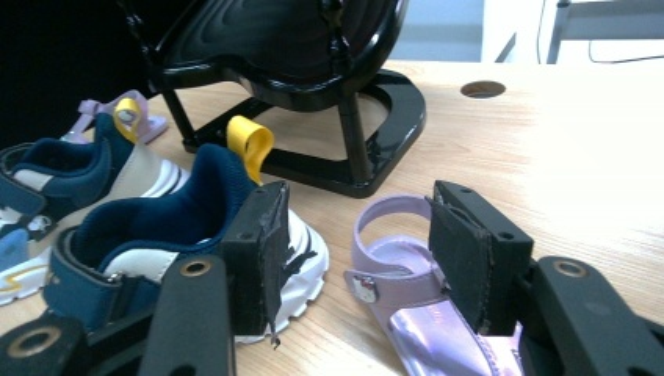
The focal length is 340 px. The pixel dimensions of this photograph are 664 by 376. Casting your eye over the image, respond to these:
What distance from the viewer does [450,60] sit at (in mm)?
1679

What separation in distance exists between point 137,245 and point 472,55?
5.812ft

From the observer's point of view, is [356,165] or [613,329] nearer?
[613,329]

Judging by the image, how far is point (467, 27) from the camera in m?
1.546

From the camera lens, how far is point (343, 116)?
0.253 meters

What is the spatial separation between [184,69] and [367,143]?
187mm

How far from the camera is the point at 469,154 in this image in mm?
311

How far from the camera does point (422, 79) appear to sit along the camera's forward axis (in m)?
0.460

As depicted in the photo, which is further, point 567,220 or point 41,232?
point 41,232

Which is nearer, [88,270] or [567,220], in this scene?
[88,270]

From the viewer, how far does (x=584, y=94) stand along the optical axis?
0.352 m

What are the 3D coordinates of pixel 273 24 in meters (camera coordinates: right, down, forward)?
(-0.053, -0.151, 0.313)

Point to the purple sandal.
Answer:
[426,312]

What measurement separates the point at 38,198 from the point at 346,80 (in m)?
0.243

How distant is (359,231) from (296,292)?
0.057 m

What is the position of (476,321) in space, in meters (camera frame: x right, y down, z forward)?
(0.034, 0.031, 0.078)

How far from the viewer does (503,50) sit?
6.092 ft

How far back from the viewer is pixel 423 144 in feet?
1.106
